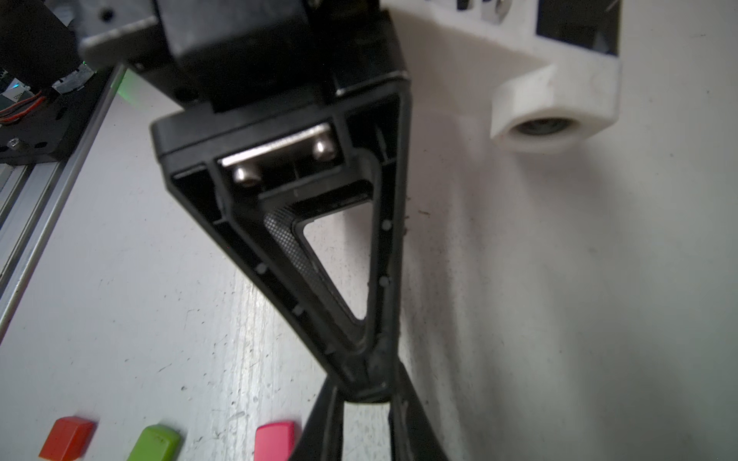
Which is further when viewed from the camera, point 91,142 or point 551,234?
point 91,142

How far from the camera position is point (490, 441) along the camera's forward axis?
0.426ft

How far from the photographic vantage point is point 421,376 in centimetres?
14.3

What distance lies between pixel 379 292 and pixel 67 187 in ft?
0.978

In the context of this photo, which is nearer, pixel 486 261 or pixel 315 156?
pixel 315 156

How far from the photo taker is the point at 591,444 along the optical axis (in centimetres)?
12.7

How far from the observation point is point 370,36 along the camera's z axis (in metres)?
0.061

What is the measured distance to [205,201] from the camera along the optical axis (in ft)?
0.207

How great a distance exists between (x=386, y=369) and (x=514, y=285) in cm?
11.9

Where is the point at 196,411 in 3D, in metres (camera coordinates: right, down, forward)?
(-0.095, 0.096, 0.145)

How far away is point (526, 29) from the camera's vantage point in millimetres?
76

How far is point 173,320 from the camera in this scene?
0.166 m

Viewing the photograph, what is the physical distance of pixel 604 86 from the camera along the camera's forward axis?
0.079m

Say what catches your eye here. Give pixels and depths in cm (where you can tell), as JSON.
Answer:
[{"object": "pink cap", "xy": [274, 438], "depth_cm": 13.1}, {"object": "green glow", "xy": [127, 86]}]

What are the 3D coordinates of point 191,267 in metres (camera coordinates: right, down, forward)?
(-0.121, 0.026, 0.180)

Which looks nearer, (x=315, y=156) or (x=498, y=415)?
(x=315, y=156)

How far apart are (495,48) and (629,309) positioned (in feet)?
0.533

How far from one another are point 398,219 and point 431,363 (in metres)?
0.112
